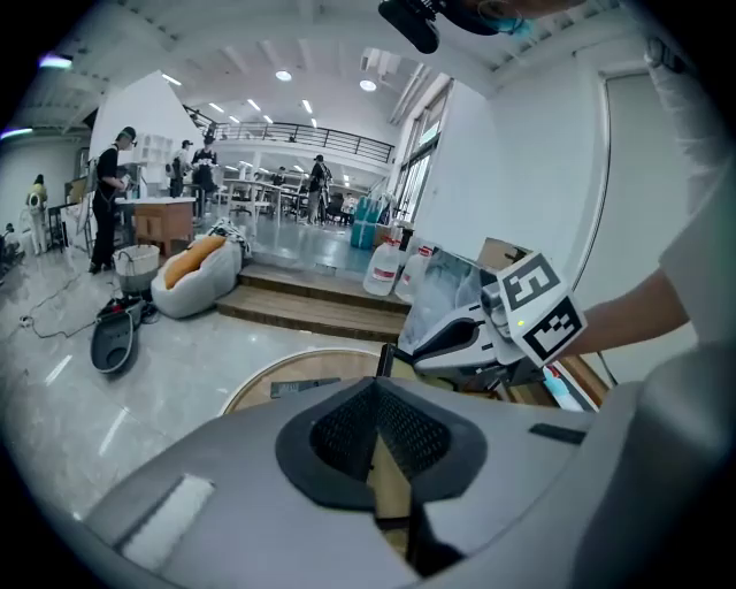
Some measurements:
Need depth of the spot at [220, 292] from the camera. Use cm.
~105.3 cm
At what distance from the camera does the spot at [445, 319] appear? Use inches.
~8.9 in
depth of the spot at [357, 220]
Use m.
~2.844 m
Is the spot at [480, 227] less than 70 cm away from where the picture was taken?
nope
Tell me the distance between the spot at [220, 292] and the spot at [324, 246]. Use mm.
~1563 mm
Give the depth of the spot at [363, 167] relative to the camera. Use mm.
~5508 mm
